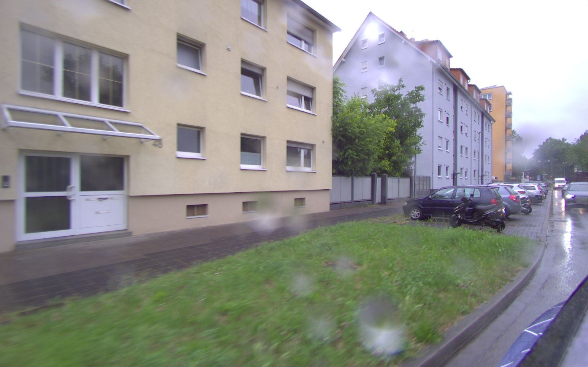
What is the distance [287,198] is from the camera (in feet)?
42.7

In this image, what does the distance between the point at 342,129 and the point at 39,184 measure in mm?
12446

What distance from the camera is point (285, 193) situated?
1295 cm

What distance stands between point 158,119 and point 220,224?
3.77 m

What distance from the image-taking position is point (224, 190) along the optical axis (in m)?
10.4

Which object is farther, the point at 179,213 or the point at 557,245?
the point at 179,213

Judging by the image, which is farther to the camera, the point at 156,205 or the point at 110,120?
the point at 156,205

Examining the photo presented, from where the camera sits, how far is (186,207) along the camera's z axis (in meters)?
9.50

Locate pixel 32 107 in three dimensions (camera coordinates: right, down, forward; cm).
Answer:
(-558, -152, 659)

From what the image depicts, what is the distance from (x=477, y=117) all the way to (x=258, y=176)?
44541 millimetres

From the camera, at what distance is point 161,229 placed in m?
8.85

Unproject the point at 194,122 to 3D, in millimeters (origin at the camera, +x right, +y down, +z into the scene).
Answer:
(-3014, -1726, 9534)

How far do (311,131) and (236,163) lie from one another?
15.3ft

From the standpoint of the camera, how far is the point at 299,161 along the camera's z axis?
1382cm

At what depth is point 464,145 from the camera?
125 feet

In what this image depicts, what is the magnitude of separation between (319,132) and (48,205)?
10.7 metres

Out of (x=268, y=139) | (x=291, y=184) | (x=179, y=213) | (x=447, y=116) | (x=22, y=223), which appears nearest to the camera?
(x=22, y=223)

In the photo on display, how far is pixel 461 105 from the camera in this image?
3680 cm

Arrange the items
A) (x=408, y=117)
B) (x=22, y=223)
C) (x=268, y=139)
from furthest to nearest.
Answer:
(x=408, y=117) → (x=268, y=139) → (x=22, y=223)

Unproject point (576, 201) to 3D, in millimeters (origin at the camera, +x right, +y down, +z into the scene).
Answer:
(16073, 1171, 17050)

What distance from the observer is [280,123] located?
12514 mm

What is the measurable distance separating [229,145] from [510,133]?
88.3 meters
